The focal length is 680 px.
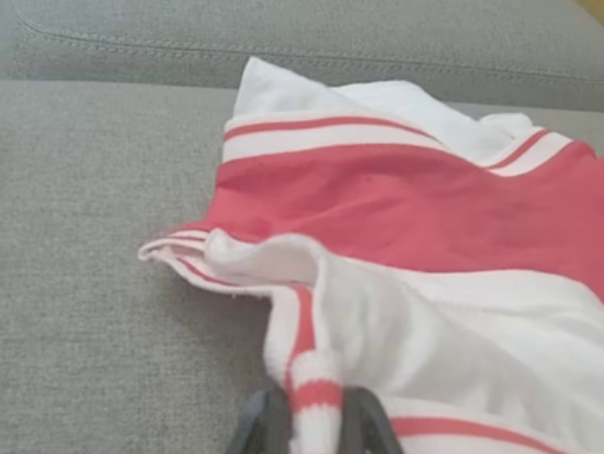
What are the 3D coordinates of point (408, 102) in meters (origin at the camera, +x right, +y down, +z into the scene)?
(0.044, -0.051, 0.298)

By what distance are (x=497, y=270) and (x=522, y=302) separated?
1.8cm

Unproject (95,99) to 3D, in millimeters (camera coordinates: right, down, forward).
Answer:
(-96, -58, 335)

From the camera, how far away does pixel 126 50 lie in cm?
50.4

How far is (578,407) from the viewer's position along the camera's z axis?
16.2cm

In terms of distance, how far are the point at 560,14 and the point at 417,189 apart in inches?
18.93

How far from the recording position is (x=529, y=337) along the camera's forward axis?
0.589 feet

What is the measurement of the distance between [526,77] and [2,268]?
47.1 cm

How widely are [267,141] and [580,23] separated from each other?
50.4 cm

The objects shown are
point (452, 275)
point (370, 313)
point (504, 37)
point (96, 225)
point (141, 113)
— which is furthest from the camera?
point (504, 37)

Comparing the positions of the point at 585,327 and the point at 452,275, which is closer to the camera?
the point at 585,327

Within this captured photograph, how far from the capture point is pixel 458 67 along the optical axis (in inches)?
21.92

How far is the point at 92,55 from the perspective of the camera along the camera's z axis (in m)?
0.500

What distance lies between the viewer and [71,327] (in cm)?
19.1

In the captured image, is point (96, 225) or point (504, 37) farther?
point (504, 37)

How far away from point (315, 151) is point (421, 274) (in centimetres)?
6.3

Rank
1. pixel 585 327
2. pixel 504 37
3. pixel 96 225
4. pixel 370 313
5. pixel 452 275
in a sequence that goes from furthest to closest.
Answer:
1. pixel 504 37
2. pixel 96 225
3. pixel 452 275
4. pixel 585 327
5. pixel 370 313

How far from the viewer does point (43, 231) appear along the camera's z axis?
0.227 m

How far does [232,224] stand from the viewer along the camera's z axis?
0.228 m

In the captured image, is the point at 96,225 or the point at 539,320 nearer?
the point at 539,320

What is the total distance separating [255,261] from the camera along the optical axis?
18.3 cm

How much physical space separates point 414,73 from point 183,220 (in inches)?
13.76

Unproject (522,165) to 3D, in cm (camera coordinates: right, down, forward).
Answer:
(9.0, -2.4, 28.4)
